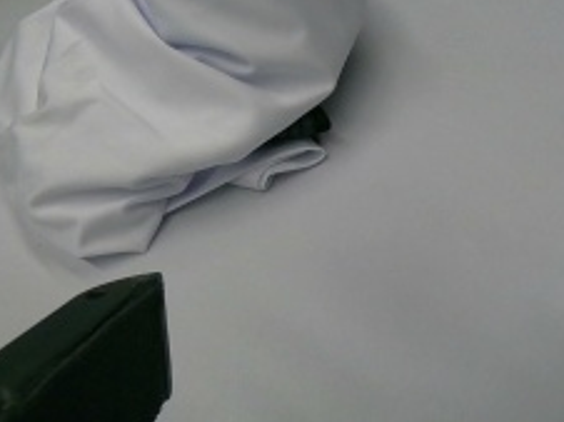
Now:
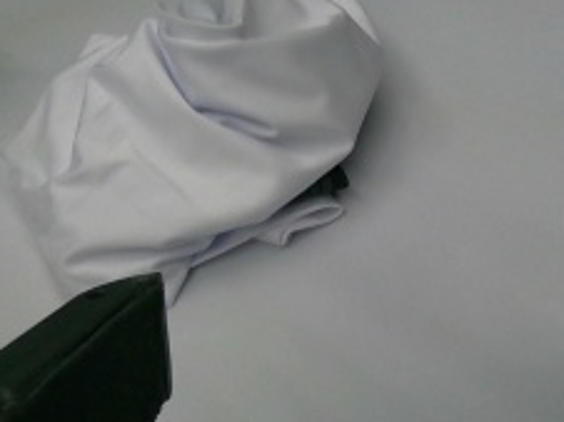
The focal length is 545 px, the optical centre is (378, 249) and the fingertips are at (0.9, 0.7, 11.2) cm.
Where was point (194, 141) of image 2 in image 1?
[168, 77]
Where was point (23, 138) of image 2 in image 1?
out of view
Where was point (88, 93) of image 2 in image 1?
[55, 32]
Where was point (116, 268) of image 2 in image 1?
[85, 210]
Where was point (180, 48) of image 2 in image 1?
out of view
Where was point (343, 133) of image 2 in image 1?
[323, 72]
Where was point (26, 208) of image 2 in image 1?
out of view
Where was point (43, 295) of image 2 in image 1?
[12, 246]
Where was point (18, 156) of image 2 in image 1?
out of view
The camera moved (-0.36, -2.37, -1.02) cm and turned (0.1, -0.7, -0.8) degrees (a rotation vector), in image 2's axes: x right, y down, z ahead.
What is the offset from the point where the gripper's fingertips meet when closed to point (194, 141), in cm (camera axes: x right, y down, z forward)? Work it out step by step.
In image 1: (168, 77)
Lens distortion: small
Without the rotation = (168, 77) rotated by (-0.1, 0.7, 0.8) degrees = (178, 76)
Parallax in y = 76 - 141 = -65 px
Pixels from centre = 76 - 249 = -173 px
Depth = (focal length * move down - pixels from centre * move ahead) / parallax = (545 * (-2.37) - (-173) * (-1.02)) / (-65) = (-1291.65 - 176.46) / (-65) = -1468.11 / (-65) = 22.6 cm
Right of the camera = (x - centre x) * depth / focal length = (194 - 378) * 22.6 / 545 = -7.6 cm
Down from the camera = (y - centre y) * depth / focal length = (141 - 249) * 22.6 / 545 = -4.5 cm
Offset = (right, down, depth) - fingertips = (-7.6, -4.5, 22.6) - (0.9, 0.7, 11.2) = (-8.5, -5.2, 11.4) cm
Would closing now pinch that exact spot? no
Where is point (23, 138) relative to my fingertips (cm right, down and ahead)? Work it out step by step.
In image 1: out of view, so can't triangulate
Estimated depth ~ 25.4 cm
Right of the camera ~ -16.7 cm
Down from the camera ~ -5.2 cm
Offset = (right, down, depth) - fingertips = (-16.7, -5.2, 25.4) - (0.9, 0.7, 11.2) = (-17.6, -5.9, 14.2) cm
Would closing now pinch that exact spot? no
